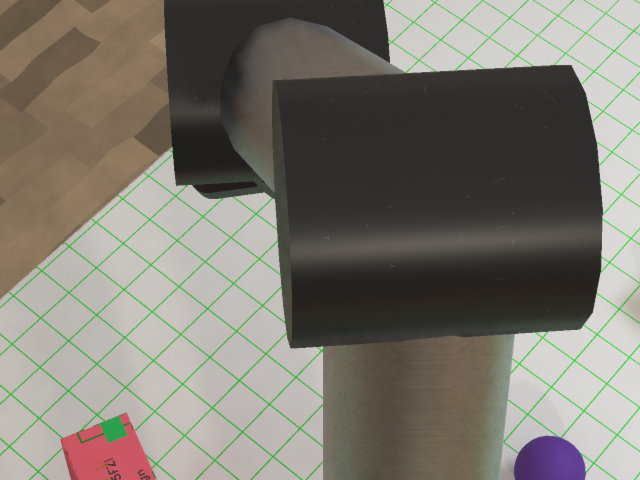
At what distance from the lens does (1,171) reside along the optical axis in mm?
2072

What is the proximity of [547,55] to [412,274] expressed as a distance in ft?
2.335

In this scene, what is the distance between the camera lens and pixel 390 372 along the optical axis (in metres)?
0.505

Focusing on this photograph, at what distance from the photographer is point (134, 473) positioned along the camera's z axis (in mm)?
779

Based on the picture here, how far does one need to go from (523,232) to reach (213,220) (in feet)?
2.017

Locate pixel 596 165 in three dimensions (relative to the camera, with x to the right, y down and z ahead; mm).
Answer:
(81, -22, 460)

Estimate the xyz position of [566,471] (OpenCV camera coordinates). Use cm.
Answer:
(14.5, 13.6, 92.4)

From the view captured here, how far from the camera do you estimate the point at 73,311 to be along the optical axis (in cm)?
101.9

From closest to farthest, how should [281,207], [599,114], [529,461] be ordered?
[281,207] → [529,461] → [599,114]

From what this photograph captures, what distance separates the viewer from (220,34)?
64.9cm

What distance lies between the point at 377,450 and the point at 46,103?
1670 millimetres

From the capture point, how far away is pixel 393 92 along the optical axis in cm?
47.3

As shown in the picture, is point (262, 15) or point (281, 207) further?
point (262, 15)

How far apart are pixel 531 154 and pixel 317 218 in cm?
6.6

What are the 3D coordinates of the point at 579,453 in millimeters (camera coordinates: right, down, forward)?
(155, 127, 938)

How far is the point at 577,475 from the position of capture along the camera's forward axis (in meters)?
0.928

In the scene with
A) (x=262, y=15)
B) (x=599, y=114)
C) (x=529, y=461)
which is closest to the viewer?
(x=262, y=15)

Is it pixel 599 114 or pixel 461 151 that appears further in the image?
pixel 599 114

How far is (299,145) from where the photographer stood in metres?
0.458

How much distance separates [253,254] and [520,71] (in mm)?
576

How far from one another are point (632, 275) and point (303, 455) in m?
0.255

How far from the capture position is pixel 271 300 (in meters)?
1.028
